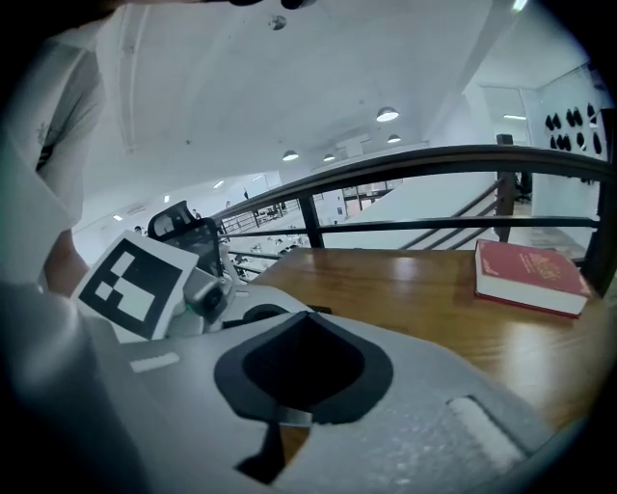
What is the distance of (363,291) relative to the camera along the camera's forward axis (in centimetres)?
30.4

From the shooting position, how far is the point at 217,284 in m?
0.093

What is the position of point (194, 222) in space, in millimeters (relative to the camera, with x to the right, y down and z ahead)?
(-663, -111, 719)

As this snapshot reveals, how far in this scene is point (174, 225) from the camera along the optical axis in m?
0.686

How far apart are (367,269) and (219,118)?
4002mm

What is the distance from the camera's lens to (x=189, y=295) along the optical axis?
77 millimetres

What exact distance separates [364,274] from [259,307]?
304 millimetres

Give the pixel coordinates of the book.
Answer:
(529, 276)

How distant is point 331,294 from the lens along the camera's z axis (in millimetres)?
326

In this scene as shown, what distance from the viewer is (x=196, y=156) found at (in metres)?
2.854

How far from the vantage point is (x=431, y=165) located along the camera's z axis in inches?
12.16

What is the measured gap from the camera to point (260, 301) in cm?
12.6

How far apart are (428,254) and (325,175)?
420mm

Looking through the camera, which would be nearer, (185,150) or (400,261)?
(400,261)

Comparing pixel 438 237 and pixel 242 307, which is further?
pixel 438 237

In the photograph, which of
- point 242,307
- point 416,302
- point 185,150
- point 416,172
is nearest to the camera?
point 242,307

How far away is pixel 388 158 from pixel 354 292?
1.276 feet

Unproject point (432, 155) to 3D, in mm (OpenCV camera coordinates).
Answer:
(340, -235, 294)
